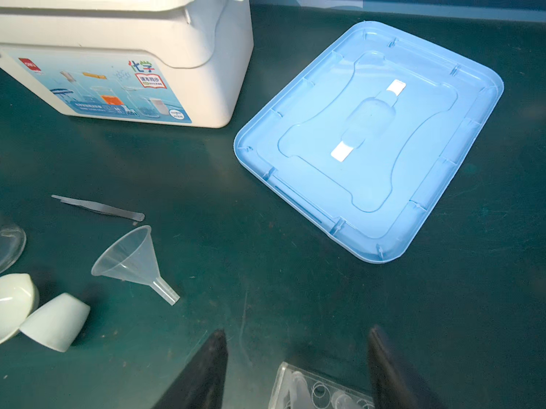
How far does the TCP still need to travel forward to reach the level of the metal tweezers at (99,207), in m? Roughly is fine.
0.21
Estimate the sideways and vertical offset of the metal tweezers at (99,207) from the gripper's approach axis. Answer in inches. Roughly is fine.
9 to the left and 2 down
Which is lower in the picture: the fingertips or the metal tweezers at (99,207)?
the fingertips
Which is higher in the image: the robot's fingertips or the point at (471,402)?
the robot's fingertips
